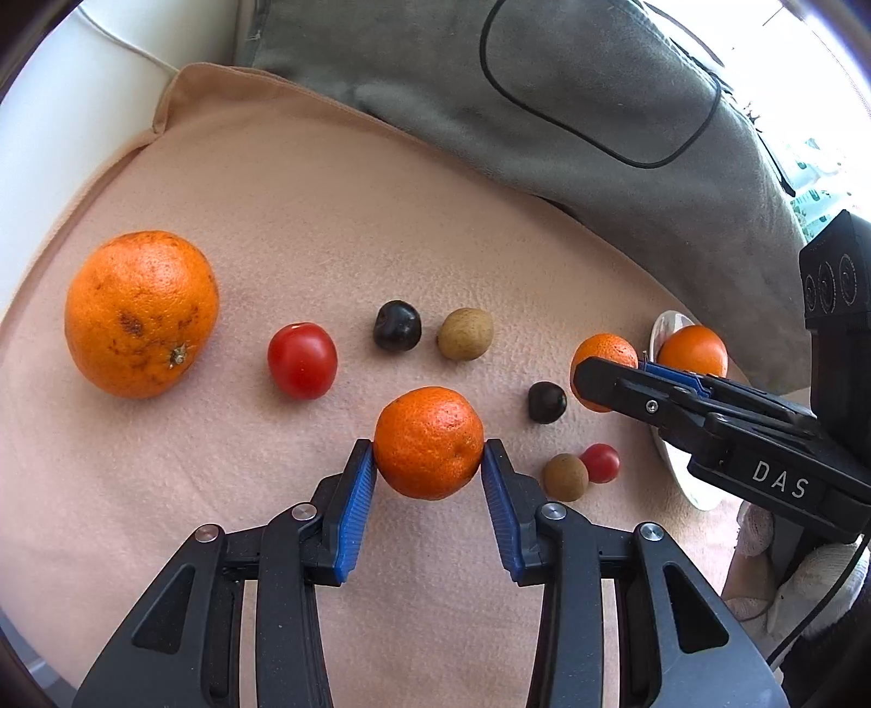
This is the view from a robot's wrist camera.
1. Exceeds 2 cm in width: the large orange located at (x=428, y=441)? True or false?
True.
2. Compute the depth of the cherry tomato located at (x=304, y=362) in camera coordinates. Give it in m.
0.128
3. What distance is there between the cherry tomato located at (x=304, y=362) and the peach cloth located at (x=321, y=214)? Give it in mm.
102
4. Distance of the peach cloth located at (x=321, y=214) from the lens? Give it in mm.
178
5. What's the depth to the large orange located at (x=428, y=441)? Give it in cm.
10.4
